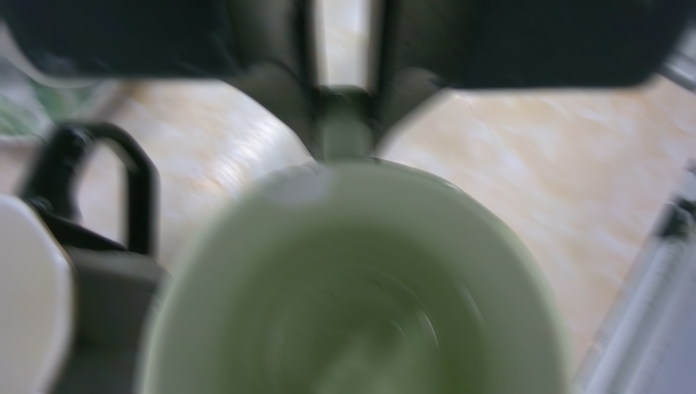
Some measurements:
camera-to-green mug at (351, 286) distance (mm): 137
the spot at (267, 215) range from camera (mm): 93
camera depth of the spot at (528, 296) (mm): 81
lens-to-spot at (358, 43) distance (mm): 254
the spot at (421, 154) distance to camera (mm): 227
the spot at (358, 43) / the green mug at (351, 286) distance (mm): 186
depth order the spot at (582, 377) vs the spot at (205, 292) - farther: spot at (582, 377)
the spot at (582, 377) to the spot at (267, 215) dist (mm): 199
